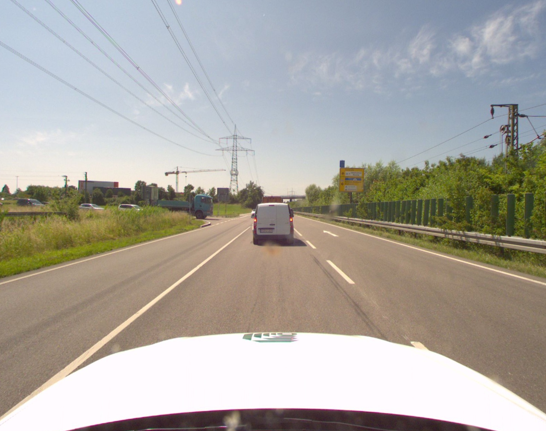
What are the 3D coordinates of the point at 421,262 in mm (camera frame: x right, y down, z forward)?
(4128, 1272, 9399)

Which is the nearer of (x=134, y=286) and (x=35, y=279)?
(x=134, y=286)

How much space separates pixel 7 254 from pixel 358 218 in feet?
71.4

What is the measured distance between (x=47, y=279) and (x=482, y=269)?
1012cm

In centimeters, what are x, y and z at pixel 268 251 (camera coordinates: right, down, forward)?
(-19, 125, 1188)

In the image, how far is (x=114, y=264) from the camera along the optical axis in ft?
30.4

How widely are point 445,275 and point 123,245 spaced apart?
1172 centimetres

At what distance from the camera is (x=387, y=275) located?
758cm

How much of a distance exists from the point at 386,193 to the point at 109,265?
24.5m

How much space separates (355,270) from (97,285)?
19.0 ft

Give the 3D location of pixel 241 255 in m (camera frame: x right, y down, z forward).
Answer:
(-1.04, 1.28, 10.92)

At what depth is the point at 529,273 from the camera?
25.3 ft

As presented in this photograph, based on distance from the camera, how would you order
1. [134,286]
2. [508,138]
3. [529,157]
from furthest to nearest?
[508,138], [529,157], [134,286]

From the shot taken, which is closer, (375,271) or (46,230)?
(375,271)

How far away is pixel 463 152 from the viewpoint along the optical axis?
57.4 ft

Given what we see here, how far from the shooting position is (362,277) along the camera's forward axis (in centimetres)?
732

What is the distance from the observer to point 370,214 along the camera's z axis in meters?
23.1

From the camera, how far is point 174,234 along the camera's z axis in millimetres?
20531

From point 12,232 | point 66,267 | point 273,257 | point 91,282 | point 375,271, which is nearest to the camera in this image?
point 91,282

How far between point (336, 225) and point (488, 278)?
22111 millimetres

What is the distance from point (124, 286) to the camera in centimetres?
660

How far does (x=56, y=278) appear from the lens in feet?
24.4

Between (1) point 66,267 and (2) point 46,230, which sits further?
(2) point 46,230
